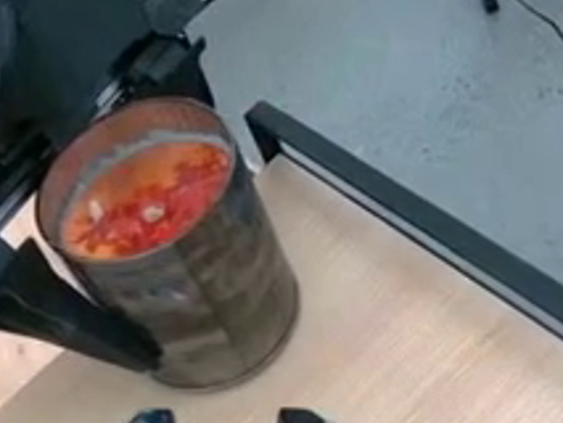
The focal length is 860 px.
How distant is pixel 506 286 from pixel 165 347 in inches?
4.84

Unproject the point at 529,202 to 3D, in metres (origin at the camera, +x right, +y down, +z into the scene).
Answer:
(0.407, -0.010, 1.537)

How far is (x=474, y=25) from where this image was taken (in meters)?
1.82

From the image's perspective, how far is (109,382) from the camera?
35.8 centimetres

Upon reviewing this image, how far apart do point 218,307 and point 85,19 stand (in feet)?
0.36

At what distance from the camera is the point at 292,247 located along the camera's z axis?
1.233 feet

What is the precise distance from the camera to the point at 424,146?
5.483 ft

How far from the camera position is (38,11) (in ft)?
0.94

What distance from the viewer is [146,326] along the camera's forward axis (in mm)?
310

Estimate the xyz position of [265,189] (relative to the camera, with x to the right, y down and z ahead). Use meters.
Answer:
(-0.009, -0.010, 0.400)

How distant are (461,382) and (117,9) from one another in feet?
0.59

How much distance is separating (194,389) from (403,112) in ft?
4.72

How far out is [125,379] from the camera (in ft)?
1.17

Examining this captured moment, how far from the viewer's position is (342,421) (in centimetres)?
32.3

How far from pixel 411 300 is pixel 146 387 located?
0.11m

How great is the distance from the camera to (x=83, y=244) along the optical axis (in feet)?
0.96

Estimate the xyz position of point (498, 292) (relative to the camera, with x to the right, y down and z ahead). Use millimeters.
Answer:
(76, 30, 325)
